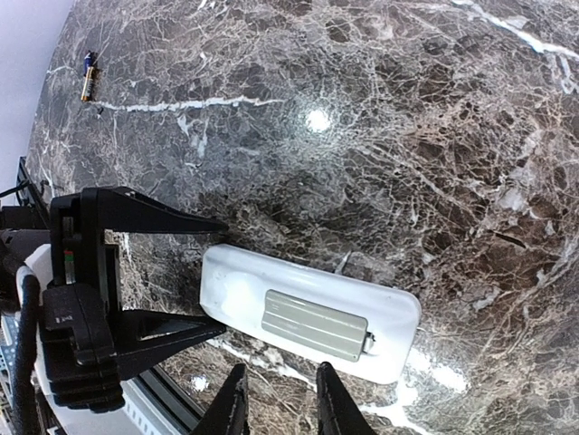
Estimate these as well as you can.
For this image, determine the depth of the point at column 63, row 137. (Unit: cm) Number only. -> 34.7
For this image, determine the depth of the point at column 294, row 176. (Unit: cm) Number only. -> 17.5
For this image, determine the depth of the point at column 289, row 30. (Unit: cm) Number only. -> 17.4
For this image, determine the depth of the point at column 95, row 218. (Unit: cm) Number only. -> 13.7
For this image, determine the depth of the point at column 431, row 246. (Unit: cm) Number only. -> 13.9
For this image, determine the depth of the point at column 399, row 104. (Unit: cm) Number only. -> 14.4
